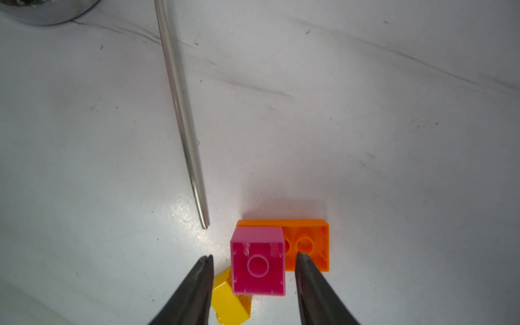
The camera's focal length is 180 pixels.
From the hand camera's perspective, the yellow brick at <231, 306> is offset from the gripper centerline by 5.9 centimeters down.
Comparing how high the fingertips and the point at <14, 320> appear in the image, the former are higher.
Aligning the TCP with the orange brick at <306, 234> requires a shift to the right.
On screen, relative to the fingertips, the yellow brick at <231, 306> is lower.
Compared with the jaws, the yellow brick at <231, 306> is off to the left.
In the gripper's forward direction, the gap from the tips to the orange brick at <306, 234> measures 3.1 centimeters.
